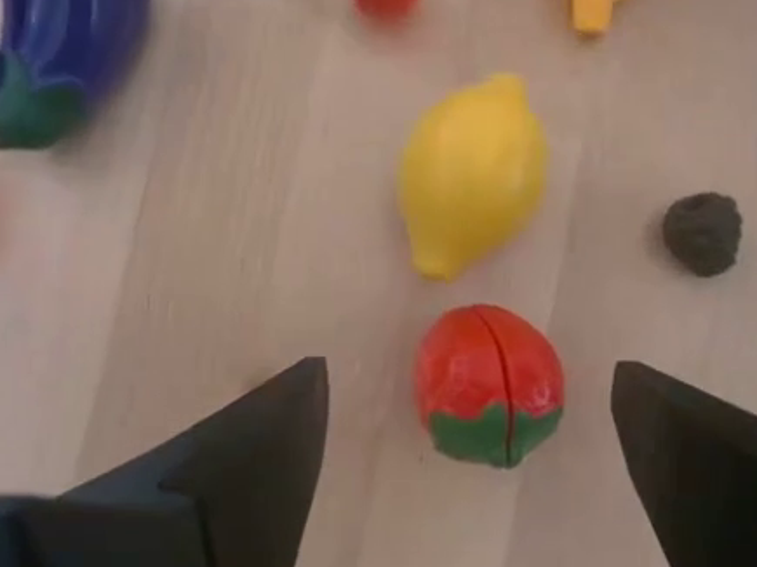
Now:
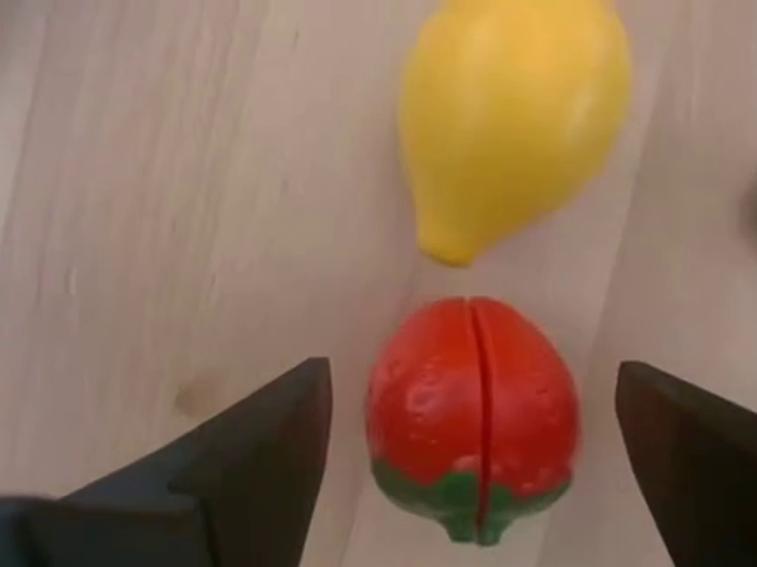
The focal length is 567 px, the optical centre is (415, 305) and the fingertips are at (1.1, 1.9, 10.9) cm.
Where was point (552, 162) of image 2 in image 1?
[500, 210]
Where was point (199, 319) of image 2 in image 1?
[261, 326]
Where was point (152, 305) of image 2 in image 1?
[227, 317]
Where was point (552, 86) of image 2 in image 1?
[495, 162]
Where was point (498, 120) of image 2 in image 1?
[465, 185]
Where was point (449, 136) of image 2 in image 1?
[432, 196]
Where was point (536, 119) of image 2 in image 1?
[487, 183]
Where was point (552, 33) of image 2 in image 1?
[493, 130]
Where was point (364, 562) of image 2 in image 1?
[386, 497]
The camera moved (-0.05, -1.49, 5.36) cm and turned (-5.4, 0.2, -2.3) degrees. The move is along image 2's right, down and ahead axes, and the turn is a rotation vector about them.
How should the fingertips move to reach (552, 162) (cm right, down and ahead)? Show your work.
In image 1: (500, 210)
Lens distortion: small
Without the rotation = (500, 210) rotated by (5.4, -0.2, 2.3) degrees = (505, 158)
Parallax in x = 505 - 552 = -47 px
Pixels from centre = 505 - 415 = 90 px
Depth = (focal length * move right - pixels from centre * move ahead) / parallax = (567 * (-0.05) - 90 * 5.36) / (-47) = (-28.35 - 482.4) / (-47) = -510.75 / (-47) = 10.9 cm
Right of the camera = (x - centre x) * depth / focal length = (552 - 415) * 10.9 / 567 = 2.6 cm
Down from the camera = (y - centre y) * depth / focal length = (162 - 305) * 10.9 / 567 = -2.7 cm
Offset = (right, down, depth) - fingertips = (2.6, -2.7, 10.9) - (1.1, 1.9, 10.9) = (1.5, -4.6, 0.0) cm
Between the fingers? no
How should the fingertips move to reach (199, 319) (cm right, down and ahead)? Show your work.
In image 1: (261, 326)
Lens distortion: small
Without the rotation = (261, 326) rotated by (5.4, -0.2, 2.3) degrees = (259, 266)
Parallax in x = 259 - 199 = 60 px
Pixels from centre = 259 - 415 = -156 px
Depth = (focal length * move right - pixels from centre * move ahead) / parallax = (567 * (-0.05) - (-156) * 5.36) / 60 = (-28.35 - (-836.16)) / 60 = 807.81 / 60 = 13.5 cm
Right of the camera = (x - centre x) * depth / focal length = (199 - 415) * 13.5 / 567 = -5.1 cm
Down from the camera = (y - centre y) * depth / focal length = (319 - 305) * 13.5 / 567 = 0.3 cm
Offset = (right, down, depth) - fingertips = (-5.1, 0.3, 13.5) - (1.1, 1.9, 10.9) = (-6.2, -1.6, 2.6) cm
Between the fingers? no
